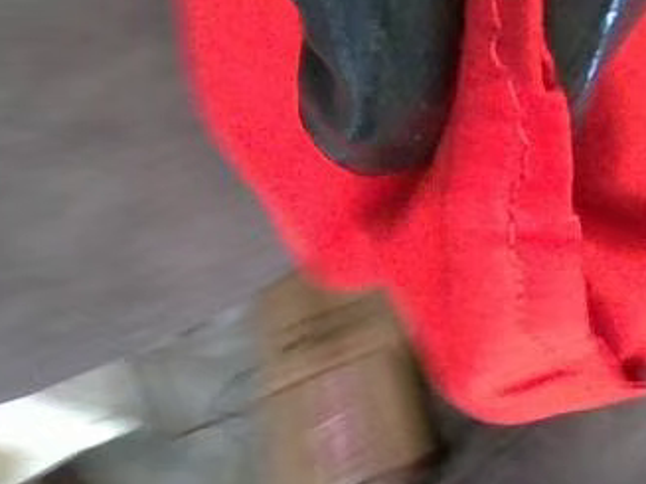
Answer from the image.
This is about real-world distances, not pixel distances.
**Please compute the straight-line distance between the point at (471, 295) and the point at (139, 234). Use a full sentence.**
Measured point to point, the point at (471, 295) and the point at (139, 234) are 31.9 centimeters apart.

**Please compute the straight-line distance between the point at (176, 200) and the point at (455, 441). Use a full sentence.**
Measured point to point, the point at (176, 200) and the point at (455, 441) are 59.4 centimeters apart.

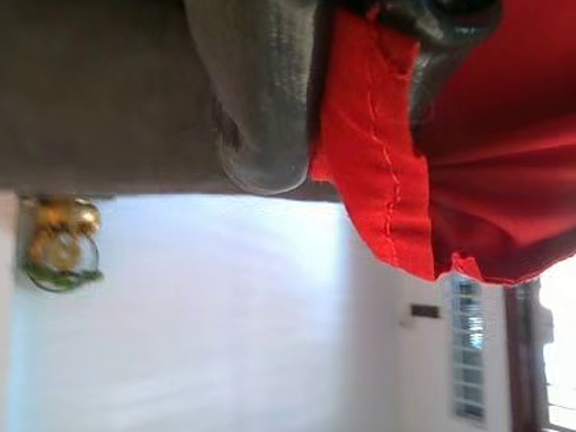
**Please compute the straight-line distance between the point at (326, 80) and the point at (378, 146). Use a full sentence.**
Measured point to point, the point at (326, 80) and the point at (378, 146) are 1.0 centimeters apart.

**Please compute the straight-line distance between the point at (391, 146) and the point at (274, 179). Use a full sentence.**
Measured point to point, the point at (391, 146) and the point at (274, 179) are 2.5 centimeters apart.

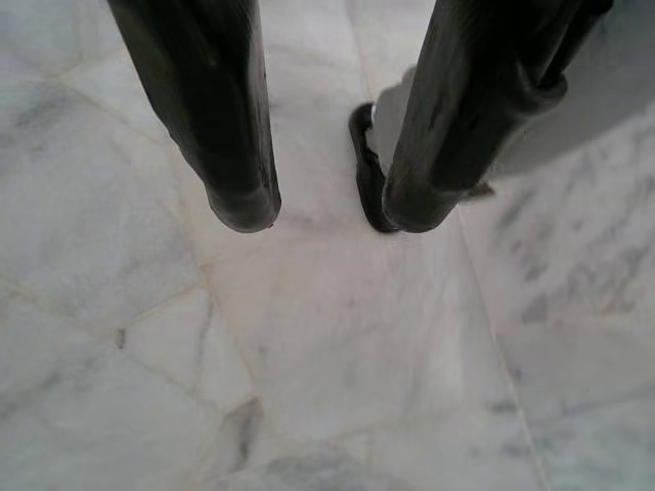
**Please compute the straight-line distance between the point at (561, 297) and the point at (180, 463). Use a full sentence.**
Measured point to point, the point at (561, 297) and the point at (180, 463) are 63.4 centimeters apart.

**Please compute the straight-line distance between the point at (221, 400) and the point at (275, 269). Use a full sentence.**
Measured point to point, the point at (221, 400) and the point at (275, 269) are 21.5 centimeters apart.

